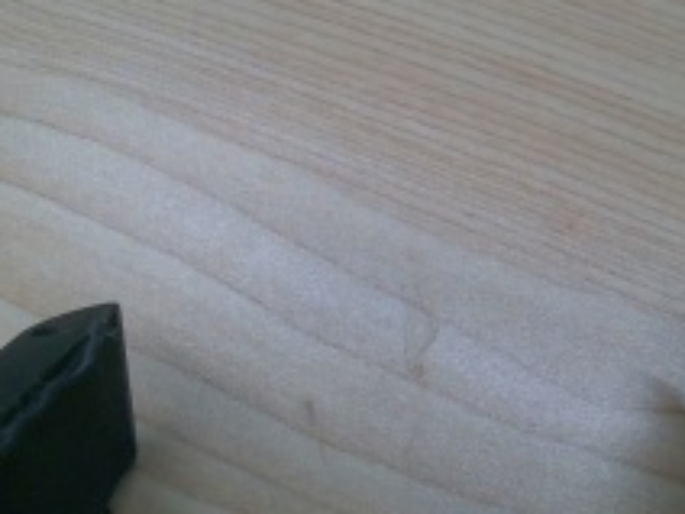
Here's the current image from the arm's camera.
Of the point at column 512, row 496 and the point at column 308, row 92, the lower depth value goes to the point at column 512, row 496.
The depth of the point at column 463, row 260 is 115 millimetres.
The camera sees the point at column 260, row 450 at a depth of 100 millimetres.
